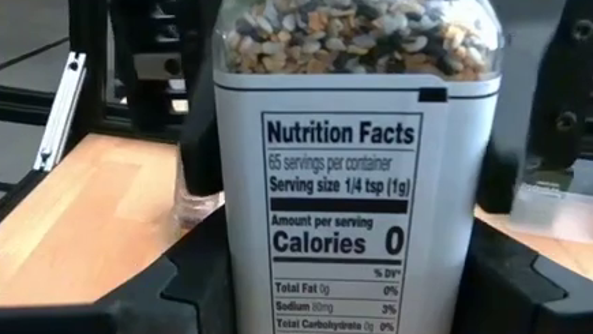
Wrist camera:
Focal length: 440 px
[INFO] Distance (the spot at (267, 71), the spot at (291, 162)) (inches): 0.6
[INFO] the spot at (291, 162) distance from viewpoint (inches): 2.7
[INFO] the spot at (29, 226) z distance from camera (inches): 15.8
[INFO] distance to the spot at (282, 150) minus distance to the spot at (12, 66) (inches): -102.4
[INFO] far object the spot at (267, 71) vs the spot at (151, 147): spot at (151, 147)
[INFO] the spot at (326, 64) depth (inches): 2.5
